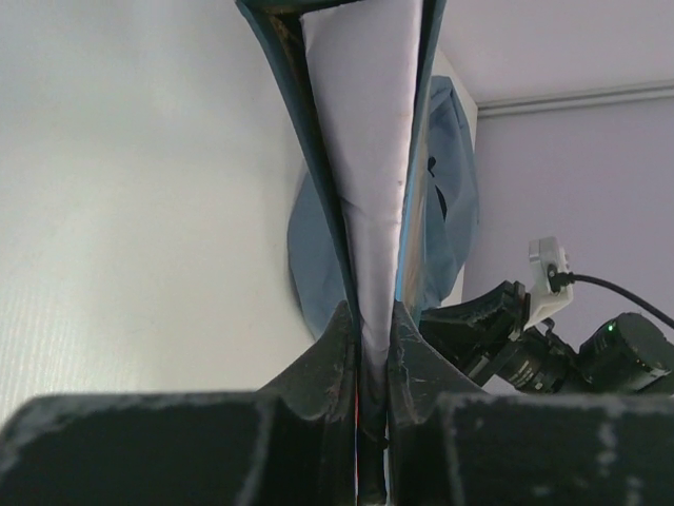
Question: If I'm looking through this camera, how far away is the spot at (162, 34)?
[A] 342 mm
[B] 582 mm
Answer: [A] 342 mm

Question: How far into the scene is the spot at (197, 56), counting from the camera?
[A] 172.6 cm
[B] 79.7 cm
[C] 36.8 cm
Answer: [C] 36.8 cm

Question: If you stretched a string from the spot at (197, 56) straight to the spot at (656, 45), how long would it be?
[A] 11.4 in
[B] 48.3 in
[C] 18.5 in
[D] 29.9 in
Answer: [D] 29.9 in

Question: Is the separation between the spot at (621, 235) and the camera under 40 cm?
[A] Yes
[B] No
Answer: [B] No

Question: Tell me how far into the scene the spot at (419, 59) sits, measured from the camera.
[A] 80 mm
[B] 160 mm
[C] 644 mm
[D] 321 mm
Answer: [A] 80 mm

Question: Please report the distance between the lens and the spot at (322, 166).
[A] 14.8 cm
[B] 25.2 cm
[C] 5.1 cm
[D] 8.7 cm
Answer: [D] 8.7 cm

